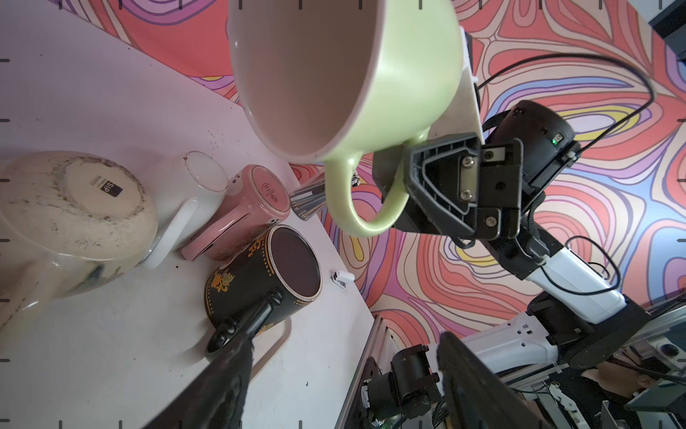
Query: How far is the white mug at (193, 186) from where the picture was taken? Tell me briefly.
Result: Depth: 0.243m.
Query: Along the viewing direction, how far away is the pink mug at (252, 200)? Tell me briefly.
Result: 0.299m from the camera.
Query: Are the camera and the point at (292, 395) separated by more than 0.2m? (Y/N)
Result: Y
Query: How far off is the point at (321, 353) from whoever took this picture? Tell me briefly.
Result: Approximately 0.433m.
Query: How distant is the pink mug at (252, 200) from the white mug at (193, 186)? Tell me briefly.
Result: About 0.068m, straight-line.
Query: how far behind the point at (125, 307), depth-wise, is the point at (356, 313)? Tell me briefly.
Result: Around 0.404m, I think.
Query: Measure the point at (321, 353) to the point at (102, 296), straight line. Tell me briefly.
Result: Best guess: 0.326m.
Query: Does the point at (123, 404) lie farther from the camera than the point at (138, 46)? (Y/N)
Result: N
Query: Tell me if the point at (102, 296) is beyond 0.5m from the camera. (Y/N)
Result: N
